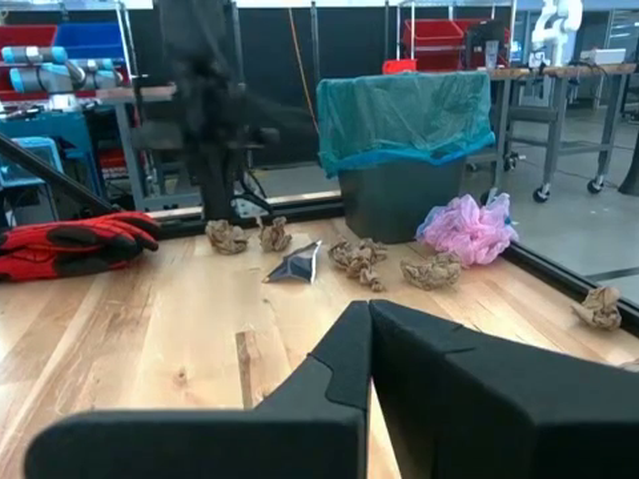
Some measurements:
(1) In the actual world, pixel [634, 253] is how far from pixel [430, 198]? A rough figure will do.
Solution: 2327 mm
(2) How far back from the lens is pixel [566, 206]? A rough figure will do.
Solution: 3101 mm
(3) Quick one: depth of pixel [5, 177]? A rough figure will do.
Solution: 2273 mm
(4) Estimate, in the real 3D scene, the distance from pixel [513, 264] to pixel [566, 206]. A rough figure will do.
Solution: 2988 mm
